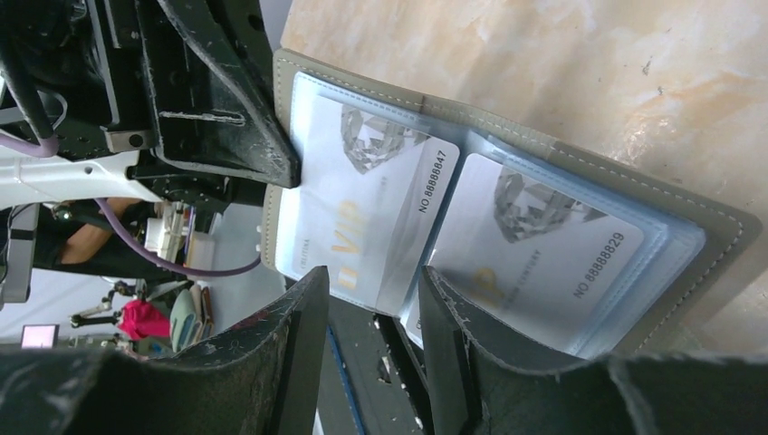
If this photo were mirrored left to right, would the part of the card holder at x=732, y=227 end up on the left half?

yes

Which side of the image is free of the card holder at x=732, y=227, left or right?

left

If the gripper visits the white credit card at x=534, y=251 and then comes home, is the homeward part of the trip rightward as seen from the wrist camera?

no

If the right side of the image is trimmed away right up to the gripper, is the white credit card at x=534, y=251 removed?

yes

